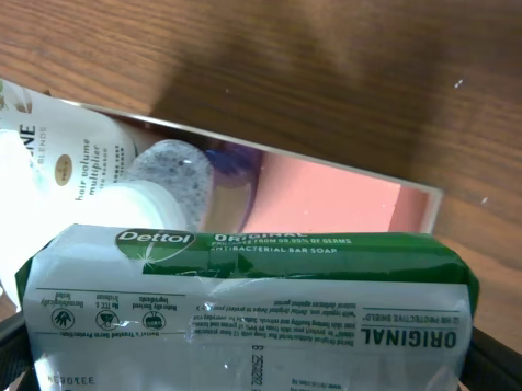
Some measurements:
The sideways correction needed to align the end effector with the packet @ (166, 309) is 0.013 meters to the left.
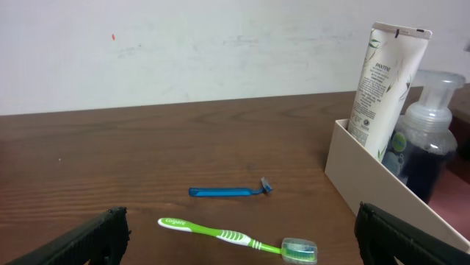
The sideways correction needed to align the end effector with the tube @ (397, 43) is 0.161 meters to the right.
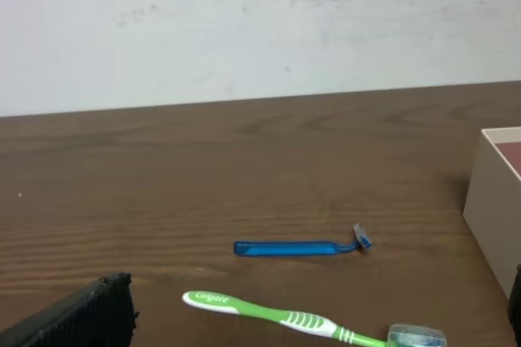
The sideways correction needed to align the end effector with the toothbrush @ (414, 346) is 0.064 meters to the right.
